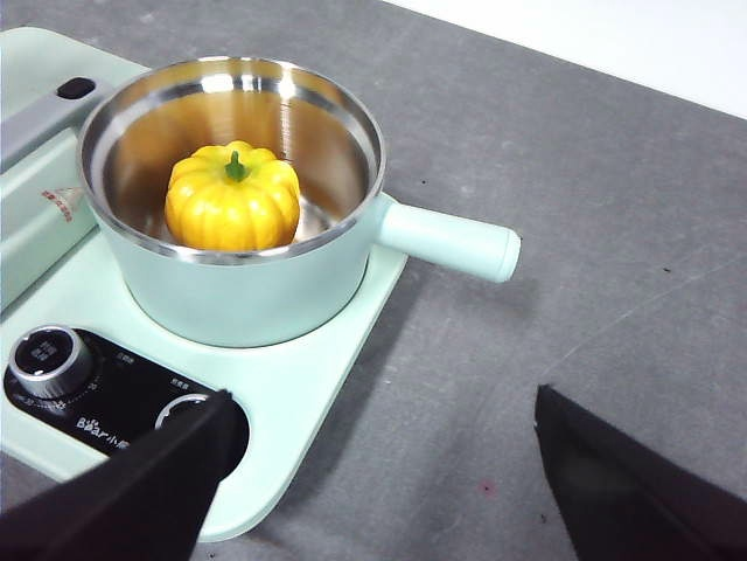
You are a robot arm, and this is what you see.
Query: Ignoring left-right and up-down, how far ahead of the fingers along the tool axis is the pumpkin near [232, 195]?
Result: 0.194 m
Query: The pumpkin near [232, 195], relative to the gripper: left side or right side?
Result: left
